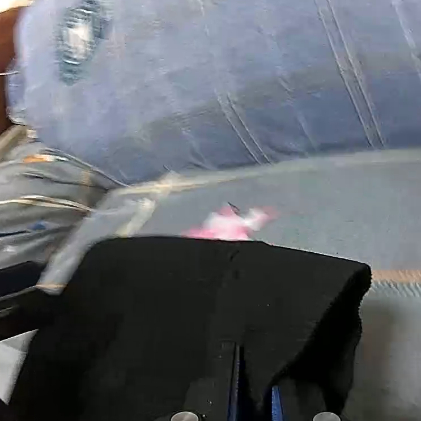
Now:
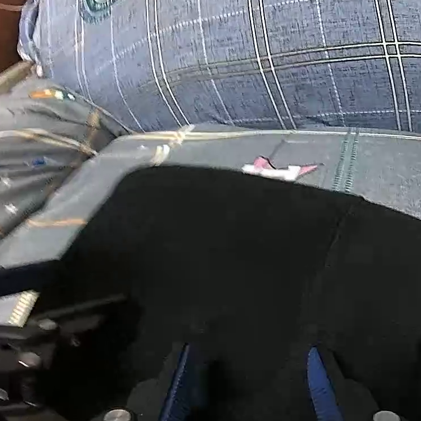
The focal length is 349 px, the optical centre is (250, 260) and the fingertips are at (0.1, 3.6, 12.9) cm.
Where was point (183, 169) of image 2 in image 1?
[132, 240]
